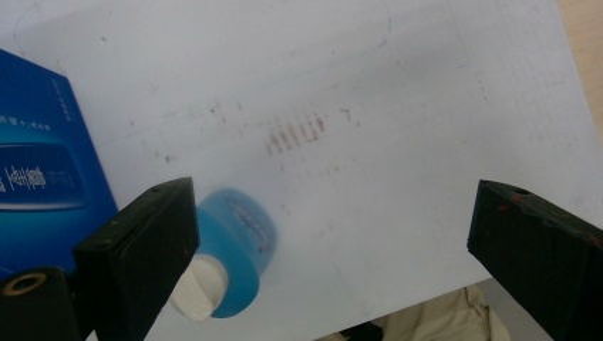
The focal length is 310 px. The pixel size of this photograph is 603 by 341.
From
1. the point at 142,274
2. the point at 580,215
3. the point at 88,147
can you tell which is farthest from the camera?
the point at 580,215

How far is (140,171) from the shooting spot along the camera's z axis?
351mm

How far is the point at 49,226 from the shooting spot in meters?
0.253

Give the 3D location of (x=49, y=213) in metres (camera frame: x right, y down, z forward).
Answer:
(-0.212, 0.036, 0.257)

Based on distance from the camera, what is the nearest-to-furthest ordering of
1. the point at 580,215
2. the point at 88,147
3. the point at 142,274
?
the point at 142,274
the point at 88,147
the point at 580,215

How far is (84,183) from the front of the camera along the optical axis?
0.311 metres

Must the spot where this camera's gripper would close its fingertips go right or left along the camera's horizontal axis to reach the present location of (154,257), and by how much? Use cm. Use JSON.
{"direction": "left", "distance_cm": 4.6}

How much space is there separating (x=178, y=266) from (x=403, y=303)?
342mm

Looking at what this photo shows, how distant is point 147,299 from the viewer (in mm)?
71

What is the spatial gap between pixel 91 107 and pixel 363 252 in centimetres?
35.3

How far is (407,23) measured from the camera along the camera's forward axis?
1.151ft

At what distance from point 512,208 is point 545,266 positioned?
0.050ft

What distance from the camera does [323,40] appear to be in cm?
35.1

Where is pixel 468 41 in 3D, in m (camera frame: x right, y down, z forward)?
(0.194, -0.149, 0.352)

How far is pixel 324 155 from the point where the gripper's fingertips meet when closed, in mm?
243

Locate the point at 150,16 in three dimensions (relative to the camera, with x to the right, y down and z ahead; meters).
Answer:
(-0.171, -0.176, 0.347)

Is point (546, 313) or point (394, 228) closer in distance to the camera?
point (546, 313)

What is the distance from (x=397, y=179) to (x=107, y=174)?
33.3 cm

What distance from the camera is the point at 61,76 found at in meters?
0.337

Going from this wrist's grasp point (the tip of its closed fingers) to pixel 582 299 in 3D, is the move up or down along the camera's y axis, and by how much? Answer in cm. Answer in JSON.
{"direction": "down", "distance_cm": 1.9}

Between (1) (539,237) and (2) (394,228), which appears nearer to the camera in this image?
(1) (539,237)

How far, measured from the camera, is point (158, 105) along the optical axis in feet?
1.147

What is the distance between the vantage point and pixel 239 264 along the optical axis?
191 mm

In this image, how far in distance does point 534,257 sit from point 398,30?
0.338 m

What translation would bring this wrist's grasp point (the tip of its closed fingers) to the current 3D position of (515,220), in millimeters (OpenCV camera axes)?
(44, 6, -35)

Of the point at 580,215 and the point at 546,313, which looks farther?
the point at 580,215

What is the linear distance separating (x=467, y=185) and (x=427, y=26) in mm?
190
